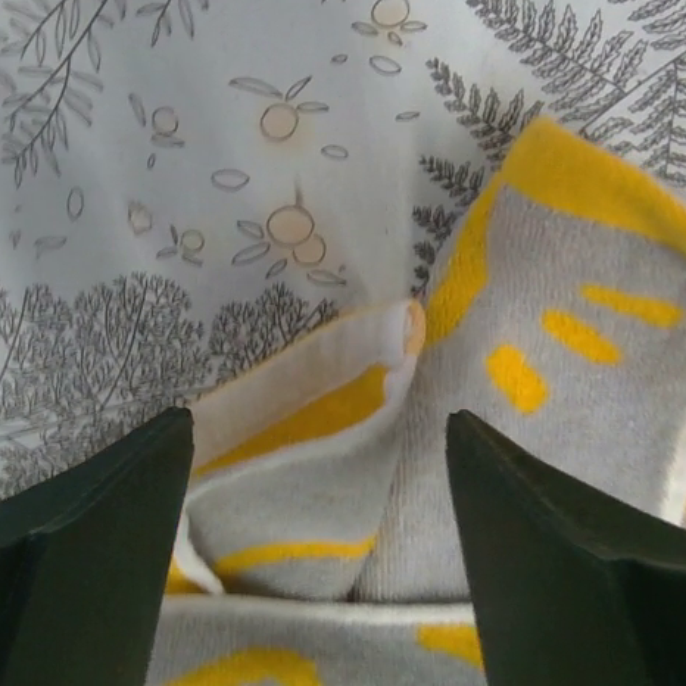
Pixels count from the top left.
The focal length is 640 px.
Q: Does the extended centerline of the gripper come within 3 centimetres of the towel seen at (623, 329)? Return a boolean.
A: false
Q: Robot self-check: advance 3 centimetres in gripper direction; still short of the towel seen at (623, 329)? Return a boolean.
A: false
